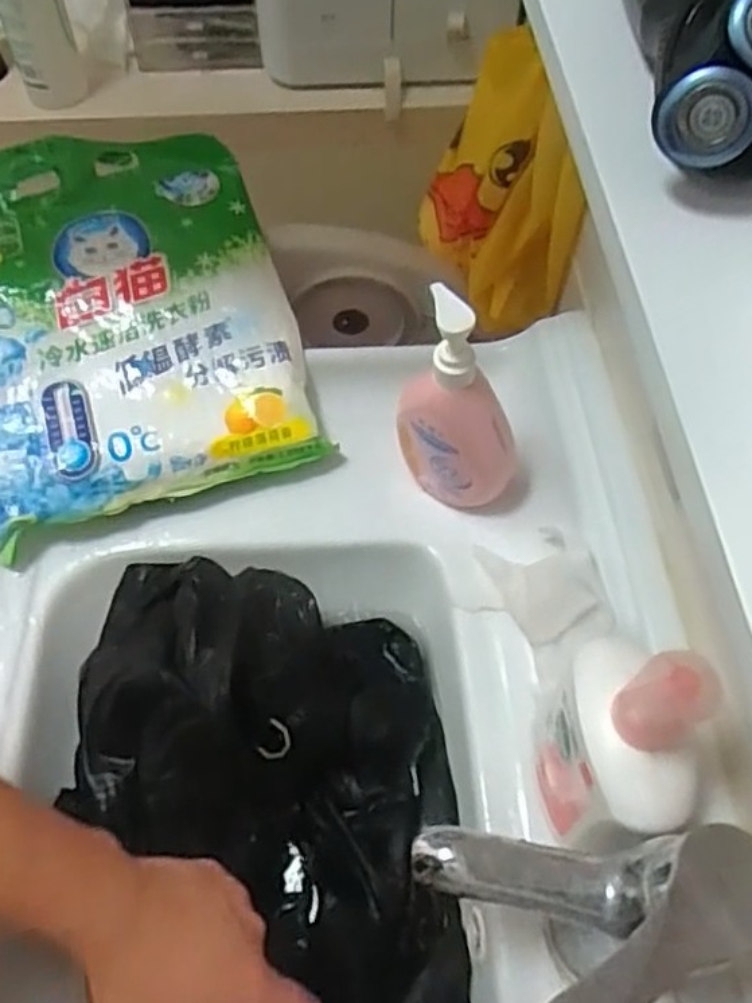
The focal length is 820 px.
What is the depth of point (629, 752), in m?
0.392
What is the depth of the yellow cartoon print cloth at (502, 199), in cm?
70.0
